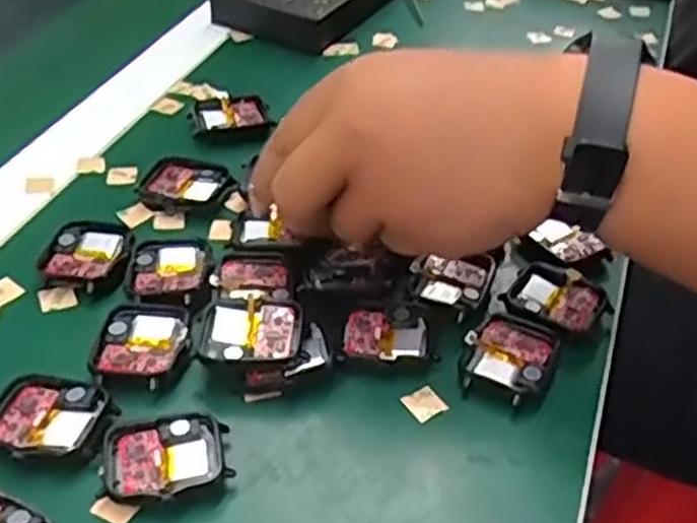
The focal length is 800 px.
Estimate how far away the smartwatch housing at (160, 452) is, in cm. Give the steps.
Edges: (101, 469), (226, 450)
Physical span ≈ 4.8 cm
Span in pixels = √((226 − 101)² + (469 − 450)²) = 126 px
Depth = focal length × physical span ÷ span in pixels = 800 × 4.8 ÷ 126 = 30.5 cm
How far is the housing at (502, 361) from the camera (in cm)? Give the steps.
Edges: (463, 342), (555, 368)
Physical span ≈ 4.2 cm
Span in pixels = √((555 − 463)² + (368 − 342)²) = 96 px
Depth = focal length × physical span ÷ span in pixels = 800 × 4.2 ÷ 96 = 35.0 cm
